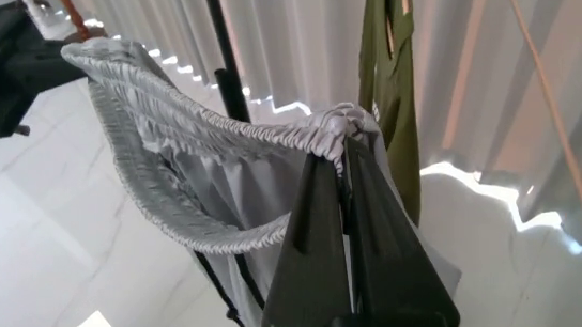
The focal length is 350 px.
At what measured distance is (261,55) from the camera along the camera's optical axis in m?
1.711

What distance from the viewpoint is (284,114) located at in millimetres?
1788

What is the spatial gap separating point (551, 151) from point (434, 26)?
0.521 meters

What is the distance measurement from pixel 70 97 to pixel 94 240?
52.22 inches

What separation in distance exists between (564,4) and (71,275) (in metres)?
1.723

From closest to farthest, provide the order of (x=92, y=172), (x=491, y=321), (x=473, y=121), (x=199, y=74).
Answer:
(x=491, y=321) < (x=473, y=121) < (x=92, y=172) < (x=199, y=74)

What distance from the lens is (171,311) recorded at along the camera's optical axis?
3.739ft

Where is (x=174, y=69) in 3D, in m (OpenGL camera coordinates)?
(-0.775, 0.628, -2.352)

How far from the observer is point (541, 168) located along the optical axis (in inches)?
41.77

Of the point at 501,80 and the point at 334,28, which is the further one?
the point at 334,28

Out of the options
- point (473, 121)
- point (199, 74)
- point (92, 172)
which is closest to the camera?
point (473, 121)

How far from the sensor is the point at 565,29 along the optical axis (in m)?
0.828

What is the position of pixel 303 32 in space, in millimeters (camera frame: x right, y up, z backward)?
(52, 553, -1455)

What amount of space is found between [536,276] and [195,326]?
3.483ft

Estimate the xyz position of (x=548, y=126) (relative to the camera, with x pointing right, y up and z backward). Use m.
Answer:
(0.769, 0.110, -0.997)

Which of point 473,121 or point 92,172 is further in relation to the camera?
point 92,172

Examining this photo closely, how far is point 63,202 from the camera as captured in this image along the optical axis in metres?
1.574

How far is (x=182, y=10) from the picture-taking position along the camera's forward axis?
1906mm

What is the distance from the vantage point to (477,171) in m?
1.296

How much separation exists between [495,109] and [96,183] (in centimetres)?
168.0

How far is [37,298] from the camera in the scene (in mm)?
1226

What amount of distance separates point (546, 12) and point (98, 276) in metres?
1.599

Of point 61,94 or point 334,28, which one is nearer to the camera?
point 334,28
